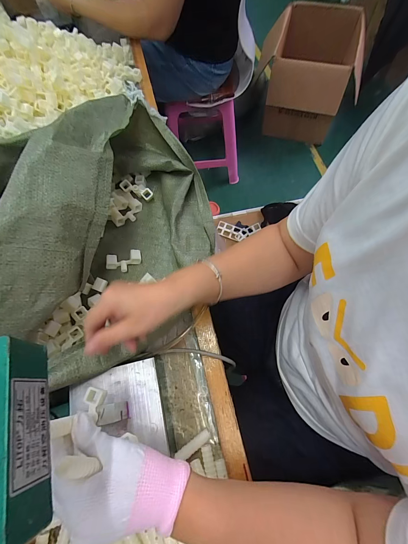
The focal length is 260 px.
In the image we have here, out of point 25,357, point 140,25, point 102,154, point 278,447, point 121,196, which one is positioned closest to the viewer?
point 25,357

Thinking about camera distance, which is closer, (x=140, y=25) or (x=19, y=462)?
(x=19, y=462)

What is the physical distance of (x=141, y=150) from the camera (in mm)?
540

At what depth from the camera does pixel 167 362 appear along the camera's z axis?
0.41 m

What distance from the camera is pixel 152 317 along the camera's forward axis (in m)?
0.30

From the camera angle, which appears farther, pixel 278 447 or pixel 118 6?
pixel 118 6

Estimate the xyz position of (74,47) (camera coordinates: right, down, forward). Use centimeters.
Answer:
(-30.2, -52.3, 61.2)

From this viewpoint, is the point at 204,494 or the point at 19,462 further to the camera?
the point at 204,494

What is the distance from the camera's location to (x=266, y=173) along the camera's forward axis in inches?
57.21

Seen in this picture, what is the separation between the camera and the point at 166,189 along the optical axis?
19.68 inches

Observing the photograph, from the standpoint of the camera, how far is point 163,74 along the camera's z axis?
0.88 metres

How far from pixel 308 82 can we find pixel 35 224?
1.39 m

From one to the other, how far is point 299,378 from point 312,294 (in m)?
0.17

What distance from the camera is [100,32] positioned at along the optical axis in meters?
0.81

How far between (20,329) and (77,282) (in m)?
0.08

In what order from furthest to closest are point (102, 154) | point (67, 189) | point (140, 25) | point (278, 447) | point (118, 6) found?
point (140, 25), point (118, 6), point (278, 447), point (102, 154), point (67, 189)

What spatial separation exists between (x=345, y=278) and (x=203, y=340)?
0.22 meters

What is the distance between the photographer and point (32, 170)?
1.010 feet

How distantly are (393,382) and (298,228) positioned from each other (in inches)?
7.53

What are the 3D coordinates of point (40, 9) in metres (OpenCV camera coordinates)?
(-0.487, -0.780, 0.779)

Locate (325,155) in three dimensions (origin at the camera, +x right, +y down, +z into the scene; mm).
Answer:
(695, -666, 1501)

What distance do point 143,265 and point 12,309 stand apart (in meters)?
0.22

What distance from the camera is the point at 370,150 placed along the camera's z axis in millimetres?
222
